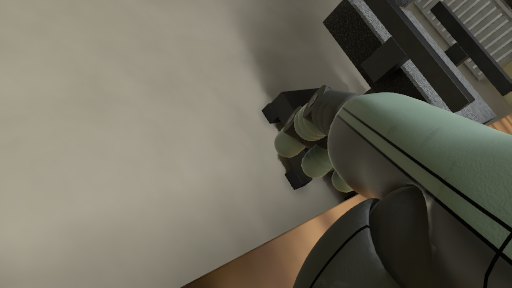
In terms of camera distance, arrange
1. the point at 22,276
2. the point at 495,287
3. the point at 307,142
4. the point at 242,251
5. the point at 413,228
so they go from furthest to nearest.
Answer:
1. the point at 242,251
2. the point at 22,276
3. the point at 307,142
4. the point at 413,228
5. the point at 495,287

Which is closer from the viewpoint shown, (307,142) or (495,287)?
(495,287)

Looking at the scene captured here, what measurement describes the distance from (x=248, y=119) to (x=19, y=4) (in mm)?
848

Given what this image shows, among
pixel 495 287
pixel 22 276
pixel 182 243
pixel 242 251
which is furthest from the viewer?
pixel 242 251

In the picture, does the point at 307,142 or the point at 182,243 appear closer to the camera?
the point at 307,142

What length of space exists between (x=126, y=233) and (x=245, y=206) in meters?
0.42

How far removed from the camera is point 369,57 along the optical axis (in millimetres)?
1197

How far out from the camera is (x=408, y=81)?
1204 mm

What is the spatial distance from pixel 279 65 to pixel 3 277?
58.08 inches

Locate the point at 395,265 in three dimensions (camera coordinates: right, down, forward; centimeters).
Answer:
(2.9, 2.5, 8.6)

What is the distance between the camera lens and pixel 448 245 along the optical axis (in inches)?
2.96

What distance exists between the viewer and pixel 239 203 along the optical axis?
52.51 inches

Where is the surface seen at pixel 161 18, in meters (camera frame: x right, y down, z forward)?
(-0.380, -0.505, 1.658)

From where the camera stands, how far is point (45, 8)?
132.3cm

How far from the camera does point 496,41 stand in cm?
400.1

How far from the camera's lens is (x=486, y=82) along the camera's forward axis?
174.34 inches

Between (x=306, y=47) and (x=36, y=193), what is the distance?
1.68 m

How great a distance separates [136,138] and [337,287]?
1210 millimetres

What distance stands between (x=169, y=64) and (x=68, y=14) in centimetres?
36.7

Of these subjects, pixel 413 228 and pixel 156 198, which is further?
pixel 156 198

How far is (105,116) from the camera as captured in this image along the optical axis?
1.22 meters

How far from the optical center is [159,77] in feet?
4.76

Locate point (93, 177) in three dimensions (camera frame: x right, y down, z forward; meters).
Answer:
(-0.427, 0.088, 1.083)
